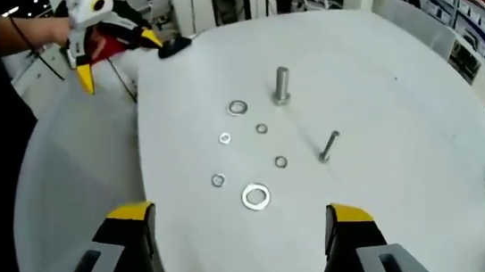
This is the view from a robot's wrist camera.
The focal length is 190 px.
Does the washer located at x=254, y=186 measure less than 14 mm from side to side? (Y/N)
N.

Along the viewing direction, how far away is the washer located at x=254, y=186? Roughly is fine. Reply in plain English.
The distance from the camera to the washer located at x=254, y=186 is 23 cm.

